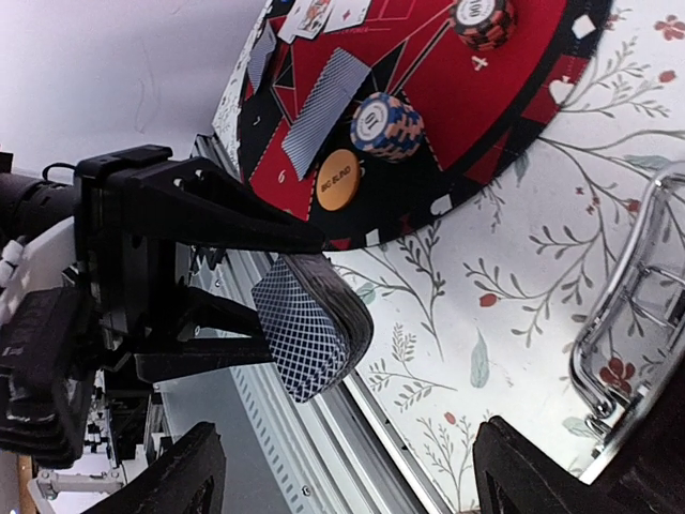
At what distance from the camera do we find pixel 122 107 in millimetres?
534

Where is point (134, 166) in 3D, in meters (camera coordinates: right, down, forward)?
(-0.085, -0.036, 0.129)

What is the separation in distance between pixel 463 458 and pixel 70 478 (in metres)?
1.098

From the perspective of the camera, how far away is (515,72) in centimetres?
17.0

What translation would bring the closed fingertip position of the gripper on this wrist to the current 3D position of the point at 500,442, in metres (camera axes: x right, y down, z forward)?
(0.039, -0.004, -0.013)

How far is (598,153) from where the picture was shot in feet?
0.449

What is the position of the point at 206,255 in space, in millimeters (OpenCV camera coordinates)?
(-192, 1, 483)

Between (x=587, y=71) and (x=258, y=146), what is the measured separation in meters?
0.345

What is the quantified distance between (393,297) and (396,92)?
142mm

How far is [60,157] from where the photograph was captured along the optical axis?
1.722ft

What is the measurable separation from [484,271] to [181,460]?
163 mm

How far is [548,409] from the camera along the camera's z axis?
14.4 cm

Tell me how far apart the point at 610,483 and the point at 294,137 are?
13.48 inches

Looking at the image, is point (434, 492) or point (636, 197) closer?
point (636, 197)

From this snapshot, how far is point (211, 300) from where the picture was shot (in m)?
0.188

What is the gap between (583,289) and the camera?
0.459 feet

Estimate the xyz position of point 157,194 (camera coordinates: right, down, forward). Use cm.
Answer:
(-6.5, -2.1, 11.5)

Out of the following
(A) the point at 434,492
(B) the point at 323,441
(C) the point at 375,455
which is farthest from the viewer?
(B) the point at 323,441

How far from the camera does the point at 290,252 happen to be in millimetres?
142

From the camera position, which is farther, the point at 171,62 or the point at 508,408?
the point at 171,62

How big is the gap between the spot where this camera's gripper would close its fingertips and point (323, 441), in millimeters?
198

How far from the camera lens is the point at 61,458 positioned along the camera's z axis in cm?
6.6

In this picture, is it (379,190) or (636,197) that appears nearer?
(636,197)

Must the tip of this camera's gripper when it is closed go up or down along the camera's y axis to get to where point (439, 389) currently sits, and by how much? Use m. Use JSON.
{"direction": "down", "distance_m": 0.024}

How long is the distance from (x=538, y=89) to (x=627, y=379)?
0.485 feet

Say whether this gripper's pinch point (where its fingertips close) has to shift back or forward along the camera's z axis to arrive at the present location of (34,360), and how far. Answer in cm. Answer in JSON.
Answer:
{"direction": "back", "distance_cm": 3.0}

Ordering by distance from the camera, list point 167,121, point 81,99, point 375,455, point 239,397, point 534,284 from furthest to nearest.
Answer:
point 167,121
point 81,99
point 239,397
point 375,455
point 534,284
